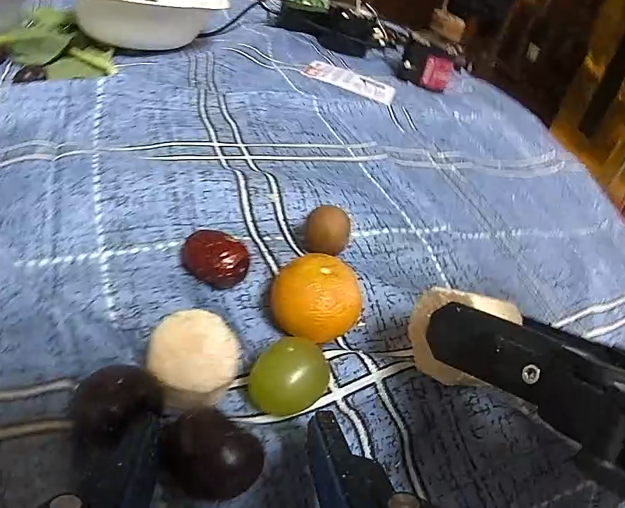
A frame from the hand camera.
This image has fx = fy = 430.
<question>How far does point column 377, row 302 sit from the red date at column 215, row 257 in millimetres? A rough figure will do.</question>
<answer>approx. 71 mm</answer>
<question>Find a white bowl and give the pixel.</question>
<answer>column 144, row 7</answer>
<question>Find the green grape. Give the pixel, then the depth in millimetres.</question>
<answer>column 289, row 375, 126 mm</answer>
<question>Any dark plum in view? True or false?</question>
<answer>true</answer>
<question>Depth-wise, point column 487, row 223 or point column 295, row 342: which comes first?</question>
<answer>point column 295, row 342</answer>
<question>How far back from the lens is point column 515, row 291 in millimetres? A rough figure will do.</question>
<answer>approx. 220 mm</answer>
